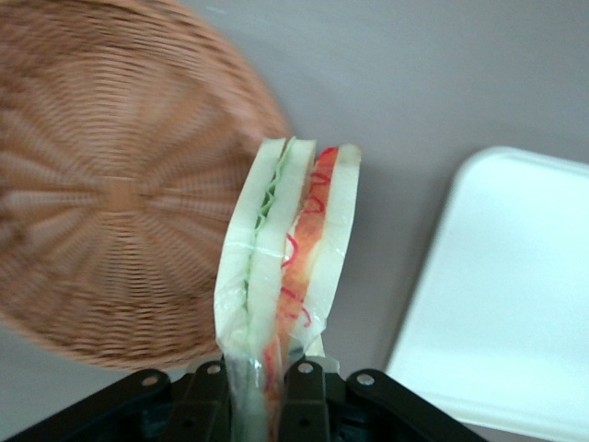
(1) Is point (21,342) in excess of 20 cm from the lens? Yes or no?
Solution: yes
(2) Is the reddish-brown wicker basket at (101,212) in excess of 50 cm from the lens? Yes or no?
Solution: no
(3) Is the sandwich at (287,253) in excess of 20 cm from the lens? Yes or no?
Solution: no
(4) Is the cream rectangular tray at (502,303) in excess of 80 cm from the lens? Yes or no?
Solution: no
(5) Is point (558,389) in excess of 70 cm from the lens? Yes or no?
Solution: no
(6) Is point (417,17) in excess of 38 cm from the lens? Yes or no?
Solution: no
